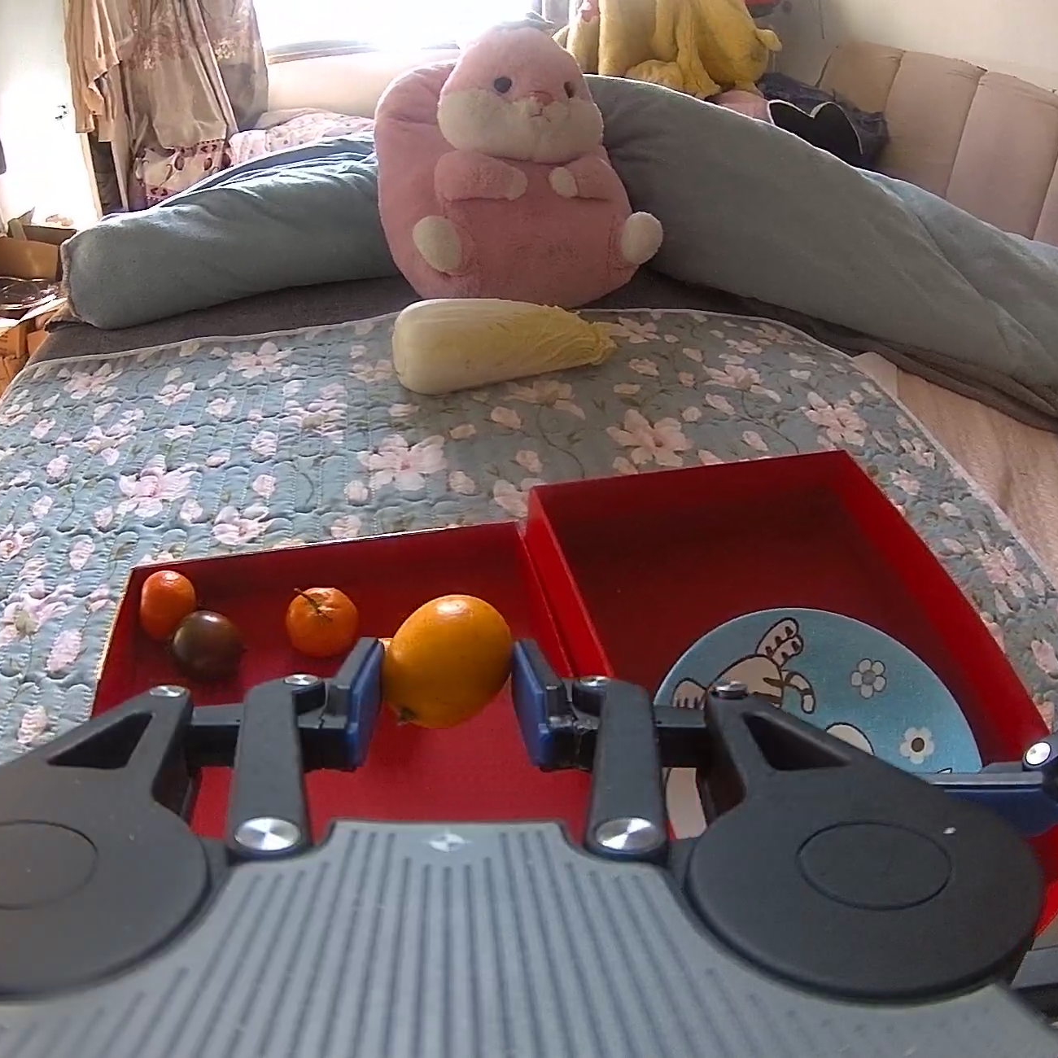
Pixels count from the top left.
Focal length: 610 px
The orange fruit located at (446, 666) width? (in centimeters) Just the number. 3.6
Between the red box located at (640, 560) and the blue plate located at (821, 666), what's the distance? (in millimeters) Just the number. 133
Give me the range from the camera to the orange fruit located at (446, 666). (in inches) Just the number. 5.5
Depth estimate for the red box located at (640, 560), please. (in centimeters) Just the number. 36.9
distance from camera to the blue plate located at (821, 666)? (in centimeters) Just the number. 29.1
